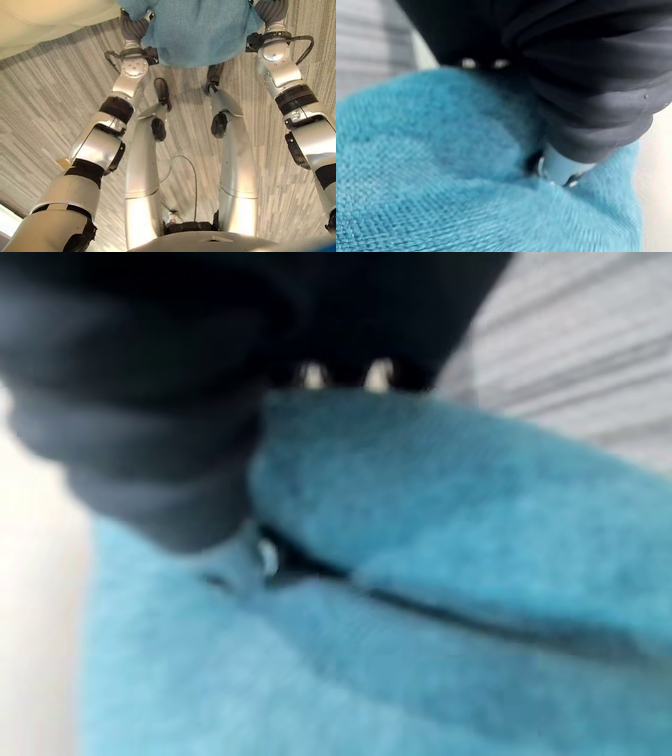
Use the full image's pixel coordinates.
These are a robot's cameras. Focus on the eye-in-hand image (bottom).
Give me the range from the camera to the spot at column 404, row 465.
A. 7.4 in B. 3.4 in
B
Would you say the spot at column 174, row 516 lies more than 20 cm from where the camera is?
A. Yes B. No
B
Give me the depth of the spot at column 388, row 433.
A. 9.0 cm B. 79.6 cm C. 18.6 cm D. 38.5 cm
A
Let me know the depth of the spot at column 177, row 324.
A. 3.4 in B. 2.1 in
B
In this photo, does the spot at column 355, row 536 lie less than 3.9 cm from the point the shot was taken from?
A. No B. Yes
A
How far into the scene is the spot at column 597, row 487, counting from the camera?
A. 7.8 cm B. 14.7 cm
A
